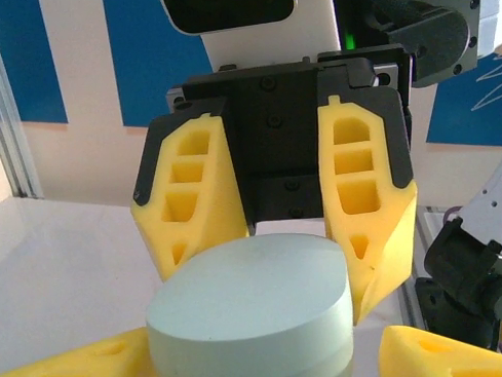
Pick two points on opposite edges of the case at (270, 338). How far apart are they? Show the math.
Physical size ≈ 3.7 cm
Endpoints: (149, 343), (353, 336)
Apparent size = √((353 − 149)² + (343 − 336)²) = 204 px
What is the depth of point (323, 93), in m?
0.13
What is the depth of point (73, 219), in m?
0.70
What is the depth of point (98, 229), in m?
0.68
